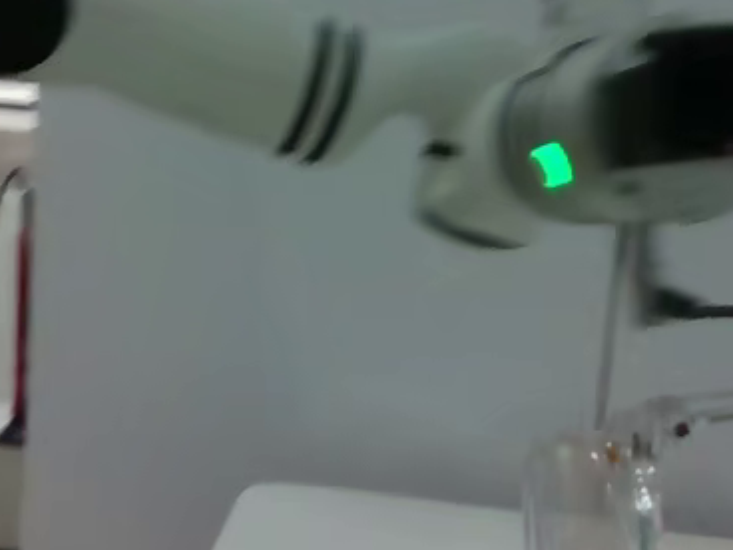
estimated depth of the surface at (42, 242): 77.8 centimeters
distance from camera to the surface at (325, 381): 76.1 centimeters
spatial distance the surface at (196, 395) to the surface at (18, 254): 147.0 centimeters
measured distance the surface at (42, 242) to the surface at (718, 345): 42.5 centimeters
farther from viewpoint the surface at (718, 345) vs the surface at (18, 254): the surface at (18, 254)
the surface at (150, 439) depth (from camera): 79.0 centimeters
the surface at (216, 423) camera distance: 77.9 centimeters
